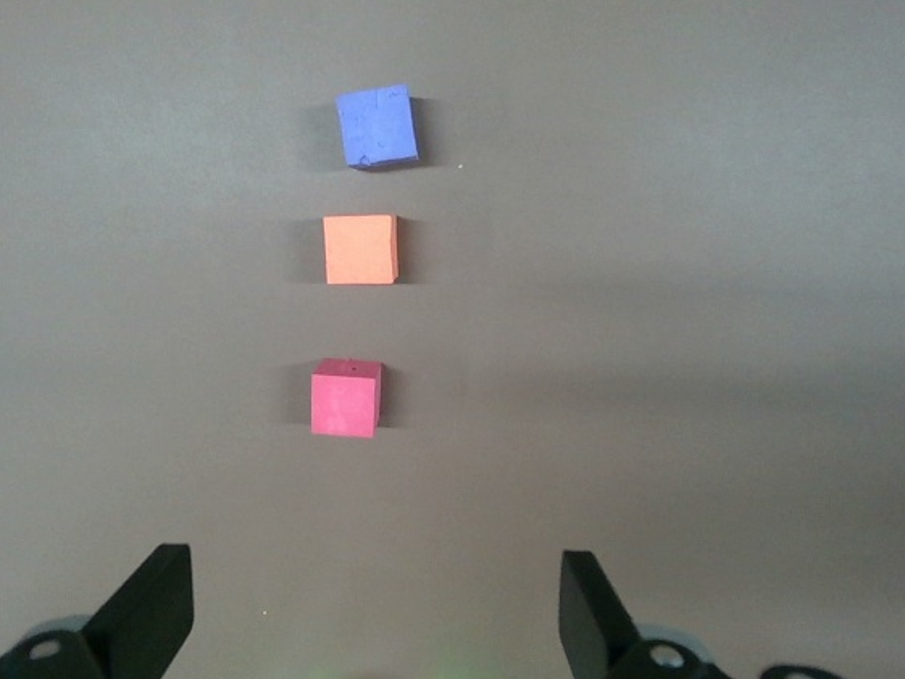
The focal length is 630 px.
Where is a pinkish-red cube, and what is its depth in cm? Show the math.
Location: (344, 386)
Edge pixels: (343, 434), (347, 360)
Size in the image = √((347 - 343)² + (434 - 360)²) = 74 px
Physical size ≈ 7.3 cm
Depth = focal length · physical size / size in the image = 630 · 7.3 / 74 = 62.1 cm
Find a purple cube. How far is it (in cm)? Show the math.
Location: (376, 124)
Edge pixels: (372, 90), (383, 164)
Size in the image = √((383 - 372)² + (164 - 90)²) = 75 px
Physical size ≈ 6.1 cm
Depth = focal length · physical size / size in the image = 630 · 6.1 / 75 = 51.2 cm
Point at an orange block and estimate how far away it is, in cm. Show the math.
Location: (358, 241)
Edge pixels: (326, 250), (395, 248)
Size in the image = √((395 - 326)² + (250 - 248)²) = 69 px
Physical size ≈ 6.1 cm
Depth = focal length · physical size / size in the image = 630 · 6.1 / 69 = 55.7 cm
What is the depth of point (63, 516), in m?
0.689
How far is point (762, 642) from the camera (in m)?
0.696
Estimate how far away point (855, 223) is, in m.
0.591
